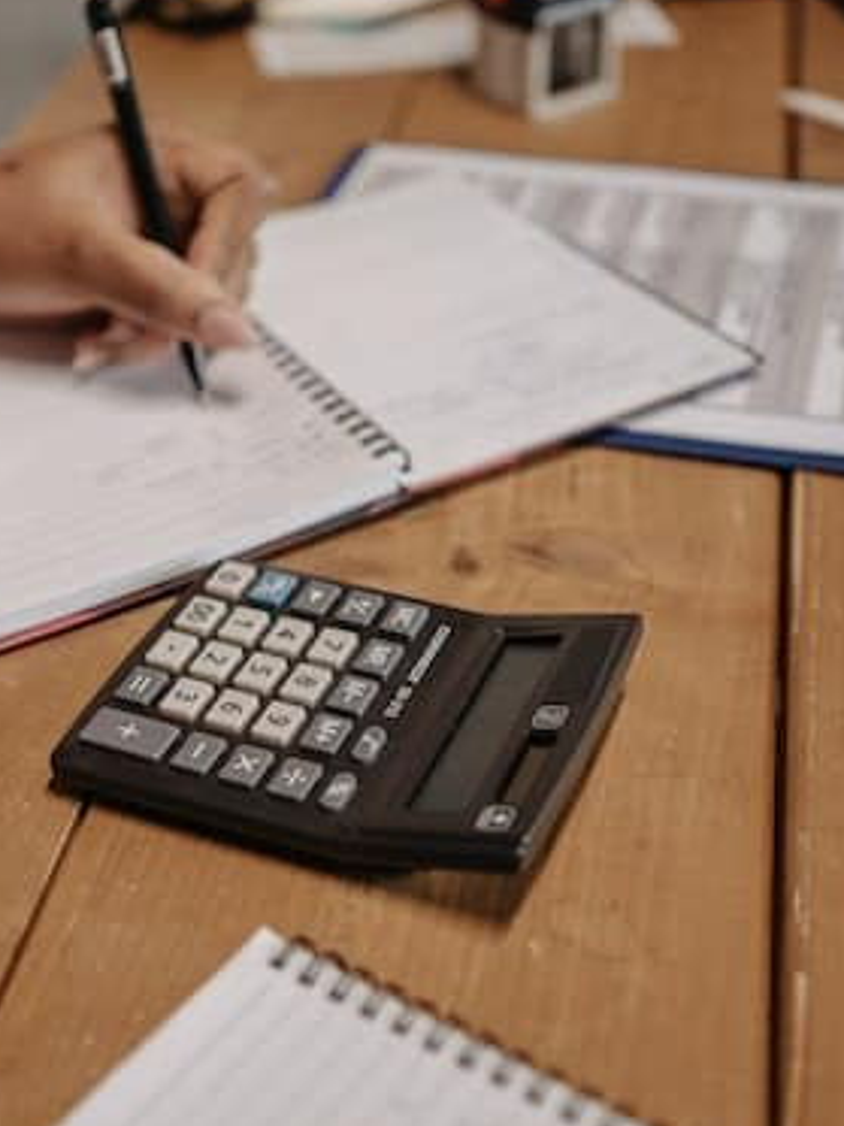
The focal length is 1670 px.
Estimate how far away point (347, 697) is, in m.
0.52
